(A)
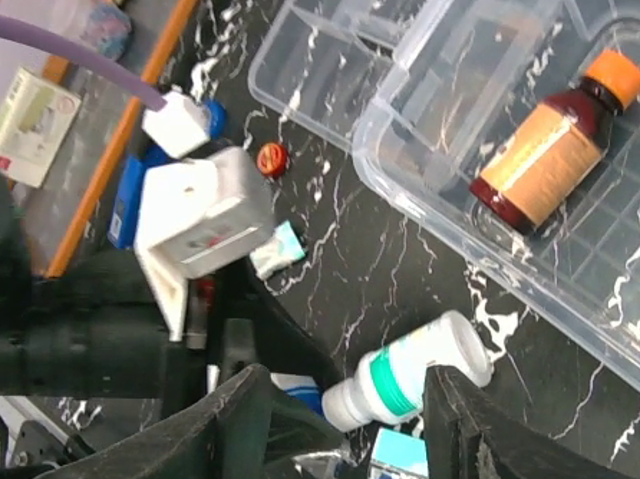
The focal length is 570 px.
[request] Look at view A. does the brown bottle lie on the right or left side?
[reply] right
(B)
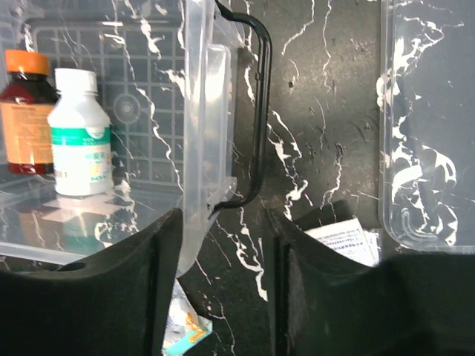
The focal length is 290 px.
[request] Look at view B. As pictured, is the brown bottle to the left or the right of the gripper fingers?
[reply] left
